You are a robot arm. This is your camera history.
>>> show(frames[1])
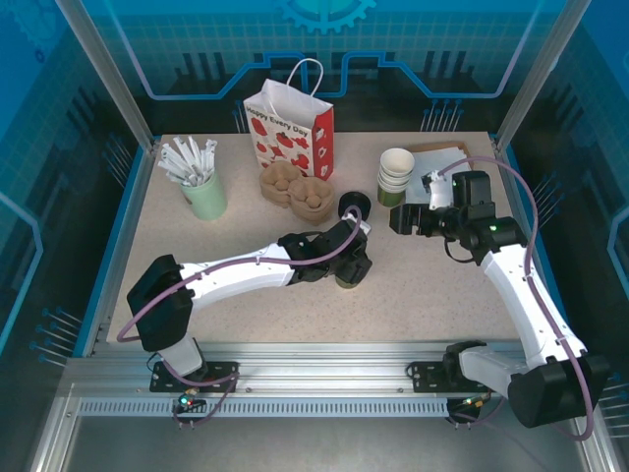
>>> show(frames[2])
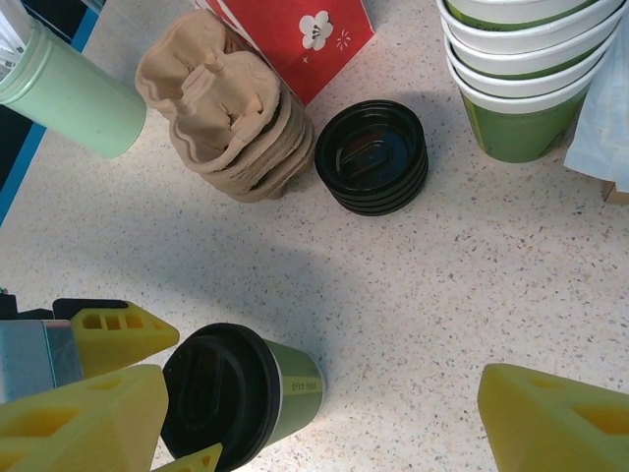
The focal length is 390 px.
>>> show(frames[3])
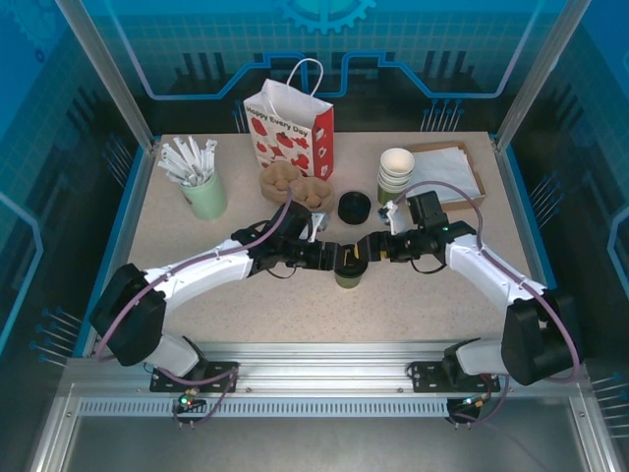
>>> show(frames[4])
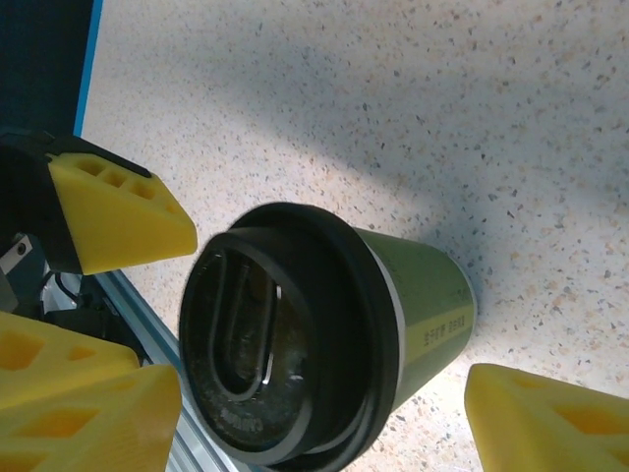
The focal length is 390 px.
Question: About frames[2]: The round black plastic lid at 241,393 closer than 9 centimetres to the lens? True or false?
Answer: False

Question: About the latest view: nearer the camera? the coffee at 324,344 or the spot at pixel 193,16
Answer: The coffee at 324,344

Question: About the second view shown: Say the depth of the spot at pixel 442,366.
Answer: About 29.0 centimetres

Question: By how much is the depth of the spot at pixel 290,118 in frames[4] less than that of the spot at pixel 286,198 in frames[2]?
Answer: 11.7 centimetres

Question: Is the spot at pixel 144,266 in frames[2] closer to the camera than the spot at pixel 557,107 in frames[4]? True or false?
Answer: False

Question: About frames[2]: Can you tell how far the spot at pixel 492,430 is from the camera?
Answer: About 8.7 centimetres

